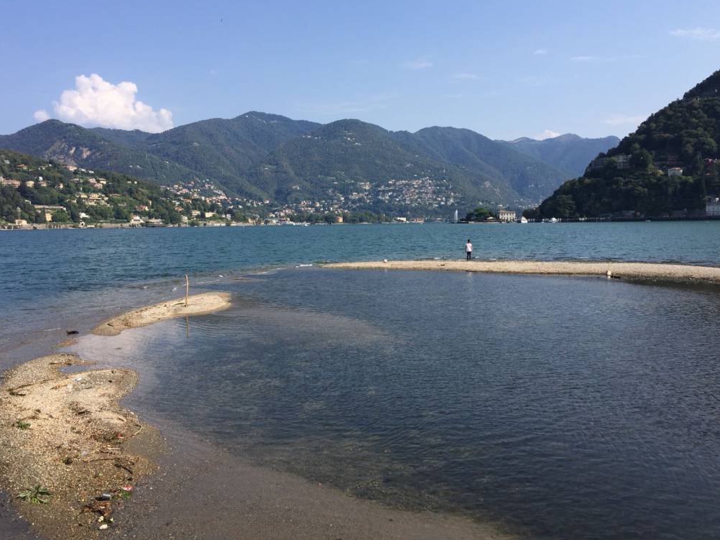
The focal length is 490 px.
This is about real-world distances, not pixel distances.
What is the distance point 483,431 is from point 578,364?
26.0 feet

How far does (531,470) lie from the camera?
11.1 m

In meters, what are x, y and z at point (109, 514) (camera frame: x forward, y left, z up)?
(9.43, 4.83, -4.72)

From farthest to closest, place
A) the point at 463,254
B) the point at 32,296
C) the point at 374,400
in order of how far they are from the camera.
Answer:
the point at 463,254
the point at 32,296
the point at 374,400

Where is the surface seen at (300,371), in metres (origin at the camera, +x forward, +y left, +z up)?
(19.00, 2.30, -3.93)

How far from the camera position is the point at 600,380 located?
677 inches

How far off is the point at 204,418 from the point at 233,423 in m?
1.09

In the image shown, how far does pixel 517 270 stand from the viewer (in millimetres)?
52426

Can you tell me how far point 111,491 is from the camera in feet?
33.7

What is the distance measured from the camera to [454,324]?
27.1 meters

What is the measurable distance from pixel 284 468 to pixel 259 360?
974 cm

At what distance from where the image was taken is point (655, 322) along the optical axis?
87.5ft

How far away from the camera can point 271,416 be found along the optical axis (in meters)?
14.6

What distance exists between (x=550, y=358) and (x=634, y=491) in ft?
32.9

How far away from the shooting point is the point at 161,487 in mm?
10527

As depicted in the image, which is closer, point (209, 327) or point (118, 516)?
point (118, 516)

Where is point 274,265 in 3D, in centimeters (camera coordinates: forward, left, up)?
(6705, 1170, 57)

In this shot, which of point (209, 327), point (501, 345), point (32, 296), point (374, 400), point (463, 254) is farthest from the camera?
point (463, 254)

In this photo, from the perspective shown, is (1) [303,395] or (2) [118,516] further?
(1) [303,395]

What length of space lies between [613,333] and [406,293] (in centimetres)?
1760

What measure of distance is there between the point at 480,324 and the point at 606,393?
11226 mm

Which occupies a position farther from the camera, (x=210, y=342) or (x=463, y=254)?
(x=463, y=254)

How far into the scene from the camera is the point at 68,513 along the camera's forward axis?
9.43 m
